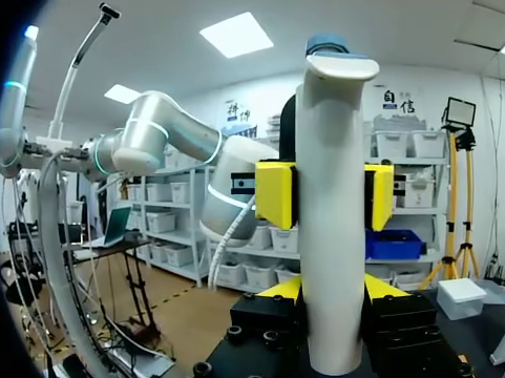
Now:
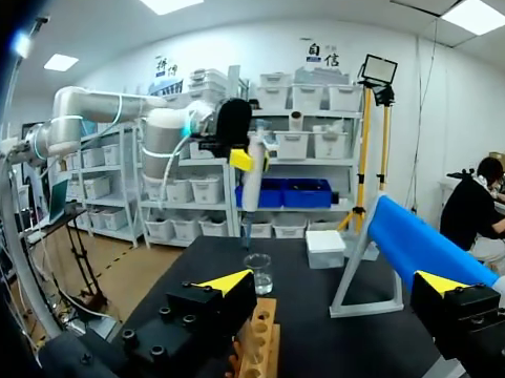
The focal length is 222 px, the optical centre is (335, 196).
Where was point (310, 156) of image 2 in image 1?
[399, 206]
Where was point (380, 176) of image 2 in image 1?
[466, 224]
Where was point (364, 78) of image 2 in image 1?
[448, 122]
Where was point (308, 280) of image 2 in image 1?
[454, 333]
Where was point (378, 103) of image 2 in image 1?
[458, 148]
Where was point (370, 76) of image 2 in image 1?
[453, 119]
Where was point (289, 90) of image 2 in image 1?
[372, 138]
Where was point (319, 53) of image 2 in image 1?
[394, 99]
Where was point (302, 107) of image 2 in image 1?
[389, 155]
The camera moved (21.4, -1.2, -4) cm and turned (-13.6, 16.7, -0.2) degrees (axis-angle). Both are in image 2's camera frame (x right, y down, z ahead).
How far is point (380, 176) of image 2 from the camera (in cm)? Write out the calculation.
Match in image 1: (466, 224)
Lens distortion: too large to triangulate
Depth by eye ≈ 206.8 cm
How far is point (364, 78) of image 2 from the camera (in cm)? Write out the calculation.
Match in image 1: (448, 122)
Lens distortion: too large to triangulate
Depth by eye ≈ 155.9 cm
